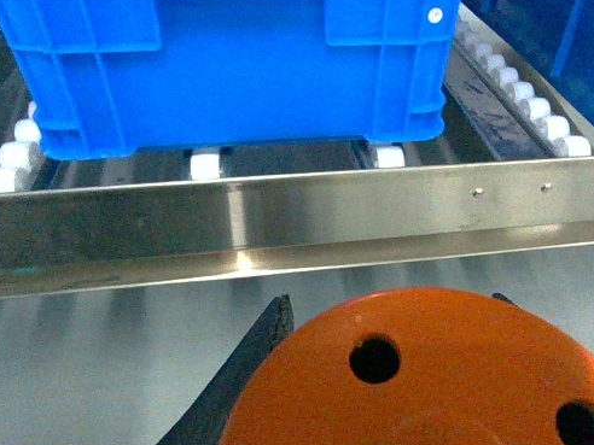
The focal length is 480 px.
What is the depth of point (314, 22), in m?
0.315
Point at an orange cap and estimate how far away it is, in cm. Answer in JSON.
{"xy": [413, 400], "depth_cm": 6.9}
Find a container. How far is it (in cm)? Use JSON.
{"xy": [174, 41], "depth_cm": 30.8}
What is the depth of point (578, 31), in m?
0.457
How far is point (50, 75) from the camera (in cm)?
31.3
